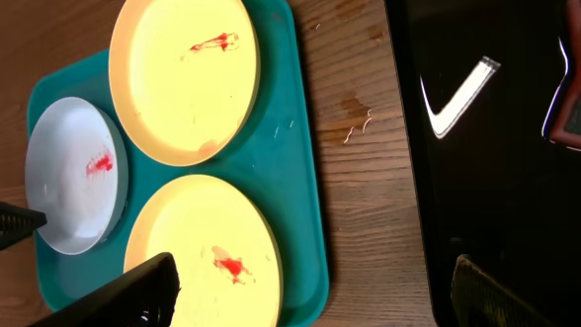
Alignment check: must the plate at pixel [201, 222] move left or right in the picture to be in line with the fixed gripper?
right
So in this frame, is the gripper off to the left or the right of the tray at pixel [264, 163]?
right
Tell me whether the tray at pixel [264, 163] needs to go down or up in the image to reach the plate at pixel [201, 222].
down
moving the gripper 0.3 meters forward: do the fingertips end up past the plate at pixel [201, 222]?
yes
